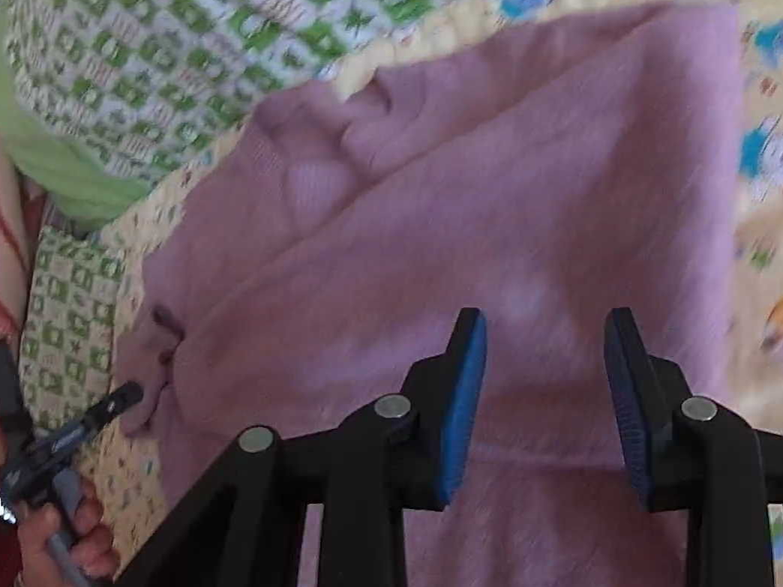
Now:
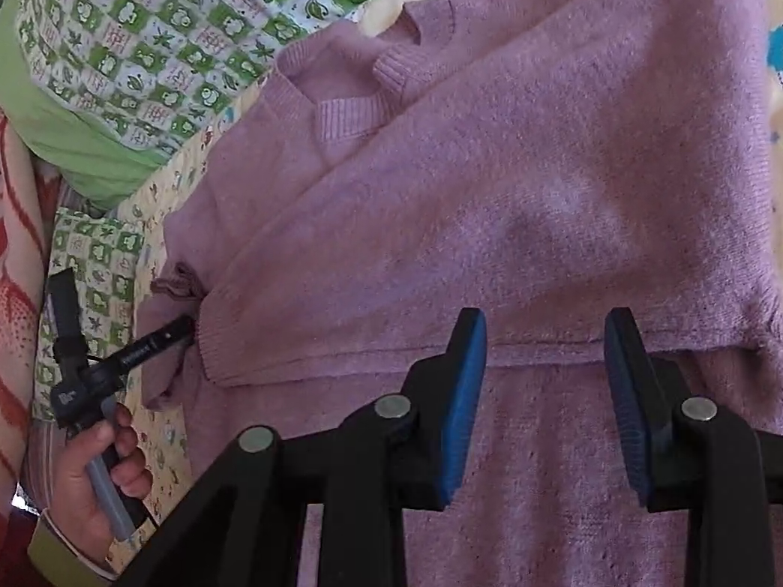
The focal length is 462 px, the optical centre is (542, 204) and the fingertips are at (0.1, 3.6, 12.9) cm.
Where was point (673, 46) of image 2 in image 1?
[639, 154]
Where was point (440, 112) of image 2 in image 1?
[406, 194]
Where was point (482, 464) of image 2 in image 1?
[440, 543]
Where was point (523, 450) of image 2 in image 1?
[478, 533]
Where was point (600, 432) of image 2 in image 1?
[547, 526]
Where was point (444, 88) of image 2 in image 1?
[411, 169]
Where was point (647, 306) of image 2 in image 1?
[598, 419]
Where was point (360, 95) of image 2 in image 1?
[331, 161]
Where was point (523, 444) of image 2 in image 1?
[478, 528]
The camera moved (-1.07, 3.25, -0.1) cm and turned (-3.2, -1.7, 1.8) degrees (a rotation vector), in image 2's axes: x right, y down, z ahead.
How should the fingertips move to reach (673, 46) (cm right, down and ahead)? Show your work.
Same point in image 1: (639, 154)
Lens distortion: too large to triangulate
Estimated depth ~ 16.6 cm
Right of the camera ~ 5.1 cm
Down from the camera ~ -6.1 cm
From the fingertips = (right, down, depth) - fingertips = (5.1, -6.1, 16.6) - (0.1, 3.6, 12.9) = (5.0, -9.7, 3.7) cm
If I closed now, would that point be between the fingertips? no
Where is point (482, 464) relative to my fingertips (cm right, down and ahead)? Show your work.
Same point in image 1: (440, 543)
Lens distortion: too large to triangulate
Estimated depth ~ 16.8 cm
Right of the camera ~ -2.5 cm
Down from the camera ~ 10.8 cm
From the fingertips = (right, down, depth) - fingertips = (-2.5, 10.8, 16.8) - (0.1, 3.6, 12.9) = (-2.6, 7.2, 3.9) cm
If I closed now, would that point be between the fingertips? no
